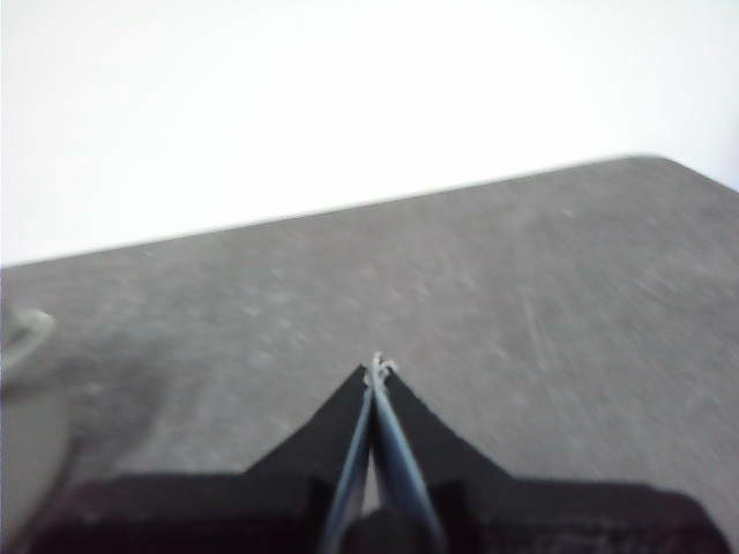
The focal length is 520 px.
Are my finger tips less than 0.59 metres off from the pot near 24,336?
yep
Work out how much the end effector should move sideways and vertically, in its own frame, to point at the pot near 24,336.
0.218 metres to the left and 0.079 metres down
